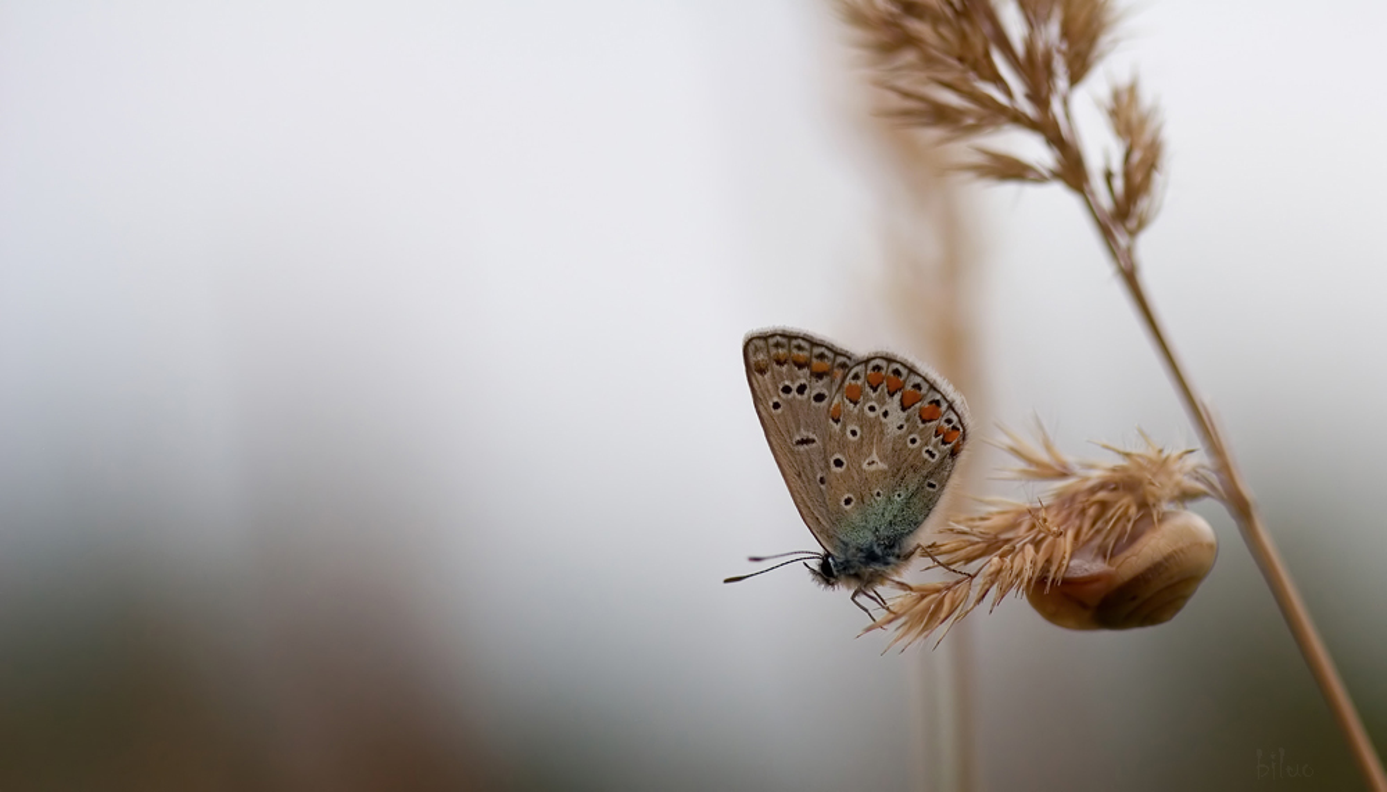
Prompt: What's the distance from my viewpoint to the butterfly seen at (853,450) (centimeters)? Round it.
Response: 6 cm

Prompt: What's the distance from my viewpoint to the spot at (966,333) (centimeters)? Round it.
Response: 8 cm

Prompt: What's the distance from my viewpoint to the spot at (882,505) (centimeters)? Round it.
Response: 6 cm

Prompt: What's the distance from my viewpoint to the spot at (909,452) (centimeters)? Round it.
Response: 6 cm

